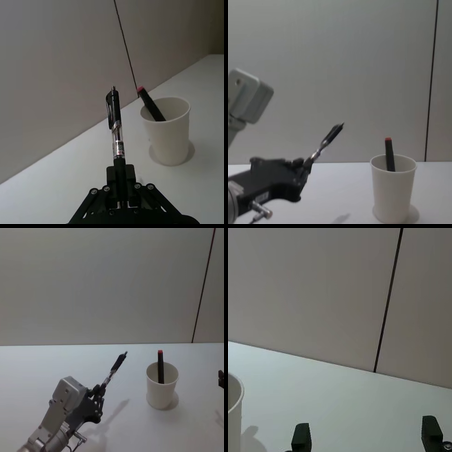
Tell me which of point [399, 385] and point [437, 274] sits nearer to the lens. point [437, 274]
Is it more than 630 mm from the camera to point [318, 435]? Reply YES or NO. NO
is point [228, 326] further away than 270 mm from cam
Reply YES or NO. YES
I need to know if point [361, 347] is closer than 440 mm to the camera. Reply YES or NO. NO
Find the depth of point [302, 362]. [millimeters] 577
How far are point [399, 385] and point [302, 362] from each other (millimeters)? 206
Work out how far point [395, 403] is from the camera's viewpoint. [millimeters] 500
